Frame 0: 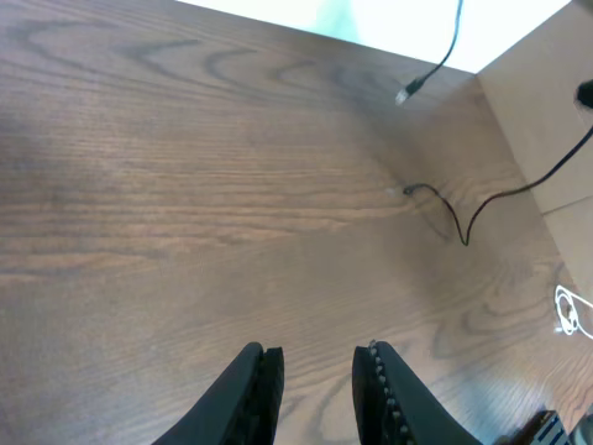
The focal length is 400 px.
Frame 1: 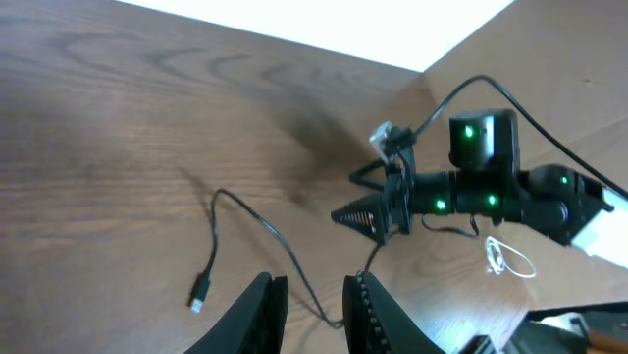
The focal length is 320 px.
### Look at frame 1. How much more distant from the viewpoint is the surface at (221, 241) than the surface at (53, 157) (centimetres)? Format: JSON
{"result_cm": 7.9}

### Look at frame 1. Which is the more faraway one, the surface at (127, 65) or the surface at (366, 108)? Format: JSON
{"result": "surface at (366, 108)"}

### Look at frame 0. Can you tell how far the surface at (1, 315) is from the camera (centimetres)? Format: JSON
{"result_cm": 32.3}

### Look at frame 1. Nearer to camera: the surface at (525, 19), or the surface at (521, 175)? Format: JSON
{"result": "surface at (521, 175)"}

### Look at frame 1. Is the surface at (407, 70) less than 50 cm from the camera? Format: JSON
{"result": false}

